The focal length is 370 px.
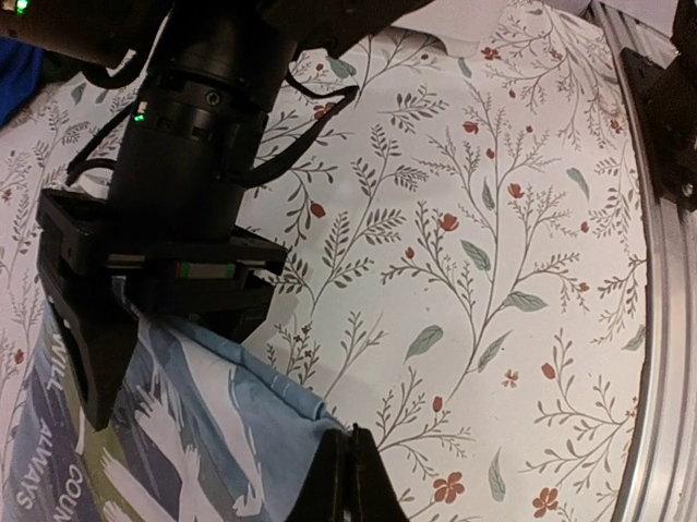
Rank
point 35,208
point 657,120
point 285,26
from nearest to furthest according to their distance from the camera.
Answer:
point 285,26
point 35,208
point 657,120

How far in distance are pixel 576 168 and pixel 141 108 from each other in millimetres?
276

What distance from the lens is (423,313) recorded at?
0.662 feet

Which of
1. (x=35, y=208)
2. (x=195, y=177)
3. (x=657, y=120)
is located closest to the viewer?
(x=195, y=177)

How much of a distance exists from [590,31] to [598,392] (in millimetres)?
385

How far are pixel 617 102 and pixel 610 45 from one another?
10.8 cm

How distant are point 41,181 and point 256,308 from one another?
24.1cm

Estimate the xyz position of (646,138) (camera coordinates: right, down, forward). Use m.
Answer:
(0.268, -0.108, 0.248)

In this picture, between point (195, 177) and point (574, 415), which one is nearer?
point (195, 177)

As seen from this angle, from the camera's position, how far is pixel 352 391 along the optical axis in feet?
0.615

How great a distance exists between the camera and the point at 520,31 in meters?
0.293

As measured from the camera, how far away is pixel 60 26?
0.074 metres

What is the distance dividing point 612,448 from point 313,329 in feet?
0.664

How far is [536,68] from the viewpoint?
0.898 feet

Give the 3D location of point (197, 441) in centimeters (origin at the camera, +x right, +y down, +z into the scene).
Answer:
(-7.4, 9.0, 16.0)

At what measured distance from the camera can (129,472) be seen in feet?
0.530

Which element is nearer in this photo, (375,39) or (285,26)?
(285,26)

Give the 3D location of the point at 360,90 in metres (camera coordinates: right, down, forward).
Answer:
(0.009, -0.126, 0.256)

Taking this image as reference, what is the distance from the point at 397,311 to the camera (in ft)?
0.664

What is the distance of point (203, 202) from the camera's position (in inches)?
4.88

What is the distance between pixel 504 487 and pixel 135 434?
8.06 inches

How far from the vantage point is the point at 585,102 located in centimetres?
26.2

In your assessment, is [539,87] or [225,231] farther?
[539,87]
